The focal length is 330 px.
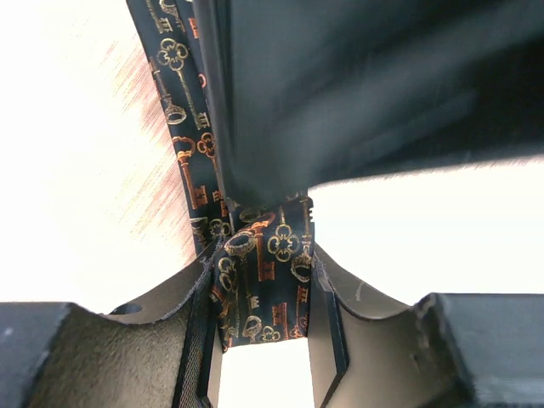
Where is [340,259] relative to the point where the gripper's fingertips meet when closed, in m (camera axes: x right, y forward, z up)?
(0.036, 0.012, -0.008)

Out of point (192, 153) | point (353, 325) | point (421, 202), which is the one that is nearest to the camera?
point (353, 325)

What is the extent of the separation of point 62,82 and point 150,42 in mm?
39

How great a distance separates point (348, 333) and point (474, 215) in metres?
0.133

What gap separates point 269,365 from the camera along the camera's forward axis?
170 millimetres

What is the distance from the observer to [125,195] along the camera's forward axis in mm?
142

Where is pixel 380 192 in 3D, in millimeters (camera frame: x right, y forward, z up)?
(50, 156, 6)

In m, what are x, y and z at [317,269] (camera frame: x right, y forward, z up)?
(0.014, 0.105, -0.020)

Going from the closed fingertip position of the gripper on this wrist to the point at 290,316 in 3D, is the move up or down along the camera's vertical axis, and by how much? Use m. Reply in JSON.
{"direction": "down", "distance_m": 0.022}

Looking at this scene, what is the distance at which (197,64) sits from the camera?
12.9cm

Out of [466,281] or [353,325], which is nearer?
[353,325]

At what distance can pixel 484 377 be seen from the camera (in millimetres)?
30

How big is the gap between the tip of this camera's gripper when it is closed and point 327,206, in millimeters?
34

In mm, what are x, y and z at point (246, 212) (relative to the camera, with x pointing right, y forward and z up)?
(-10, 123, -3)

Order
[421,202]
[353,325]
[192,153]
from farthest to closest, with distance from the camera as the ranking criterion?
[421,202] > [192,153] > [353,325]

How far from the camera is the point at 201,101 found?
0.430ft

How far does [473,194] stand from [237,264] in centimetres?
12.3

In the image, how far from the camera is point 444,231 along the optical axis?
16.4cm

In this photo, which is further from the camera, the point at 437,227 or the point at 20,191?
the point at 437,227

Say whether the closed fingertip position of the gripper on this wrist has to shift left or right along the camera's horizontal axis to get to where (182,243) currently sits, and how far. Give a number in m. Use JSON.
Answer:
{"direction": "left", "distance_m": 0.037}

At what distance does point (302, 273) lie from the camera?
119 mm

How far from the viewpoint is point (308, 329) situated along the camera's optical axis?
0.408 ft

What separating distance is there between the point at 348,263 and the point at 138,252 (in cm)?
9.7

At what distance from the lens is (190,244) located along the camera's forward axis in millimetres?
151

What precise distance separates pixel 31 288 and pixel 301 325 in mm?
120
